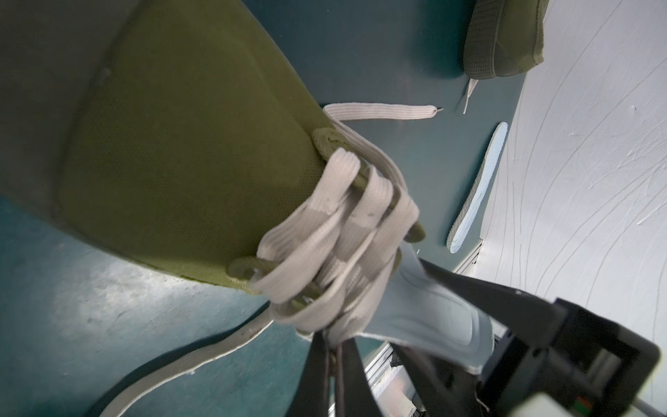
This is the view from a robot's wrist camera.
Prompt: Which one is farther, camera-wise: the spot at pixel (583, 292) or the spot at pixel (373, 14)?
[1] the spot at pixel (583, 292) [2] the spot at pixel (373, 14)
Response: 1

Prompt: Which one is farther, camera-wise: the spot at pixel (584, 149) or the spot at pixel (91, 132)?
[1] the spot at pixel (91, 132) [2] the spot at pixel (584, 149)
Response: 2

Prompt: Which one is farther, camera-wise: the spot at pixel (116, 329) or the spot at pixel (153, 105)?
[1] the spot at pixel (153, 105) [2] the spot at pixel (116, 329)
Response: 2

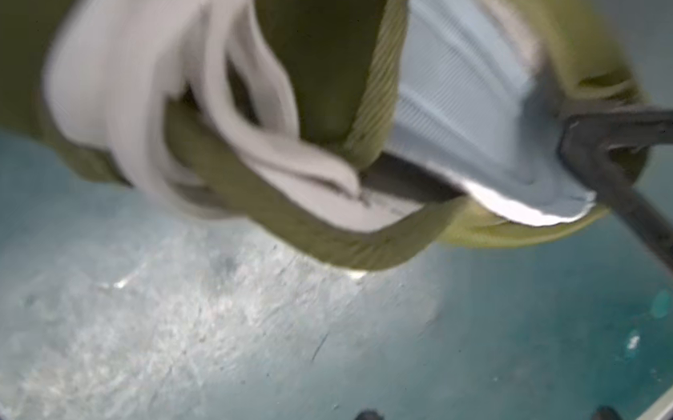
Prompt: Which one is farther, camera-wise: the spot at pixel (451, 402) or the spot at pixel (646, 210)?
[1] the spot at pixel (646, 210) [2] the spot at pixel (451, 402)
Response: 2

Prompt: Which one is farther, camera-wise: the spot at pixel (587, 166) or the spot at pixel (467, 354)?
[1] the spot at pixel (467, 354) [2] the spot at pixel (587, 166)
Response: 1

